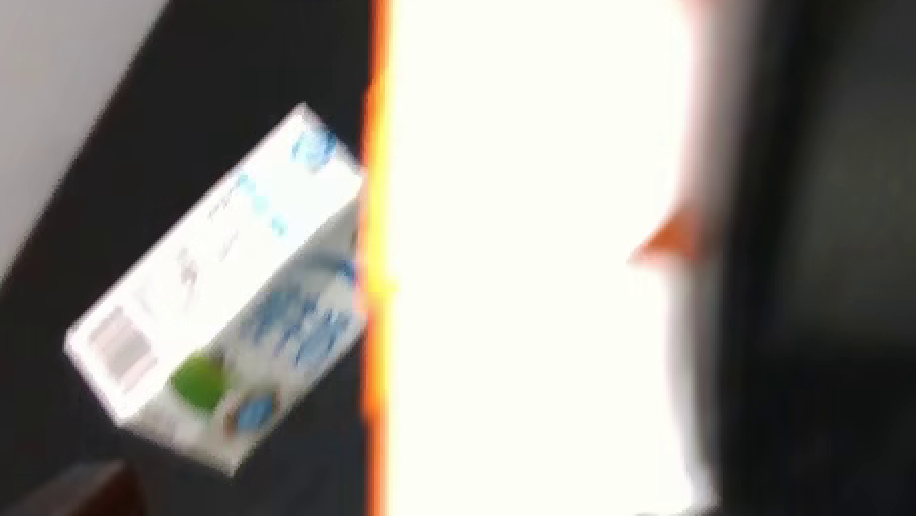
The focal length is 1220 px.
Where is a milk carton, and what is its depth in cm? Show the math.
Position in the image: (202, 347)
Opposite edges: (123, 427), (361, 192)
Apparent size = √((361 − 123)² + (427 − 192)²) = 334 px
True size ≈ 10.3 cm
Depth = focal length × true size ÷ apparent size = 1220 × 10.3 ÷ 334 = 37.6 cm
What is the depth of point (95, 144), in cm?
51.9
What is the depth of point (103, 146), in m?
0.517
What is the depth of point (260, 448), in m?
0.435
